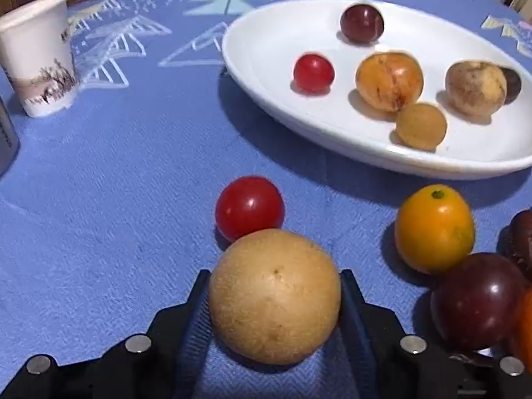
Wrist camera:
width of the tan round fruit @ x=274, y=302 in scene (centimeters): 4.1
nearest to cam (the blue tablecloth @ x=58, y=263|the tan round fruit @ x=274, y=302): tan round fruit
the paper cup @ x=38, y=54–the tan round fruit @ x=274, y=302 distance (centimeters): 23.2
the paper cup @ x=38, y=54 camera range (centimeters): 18.6
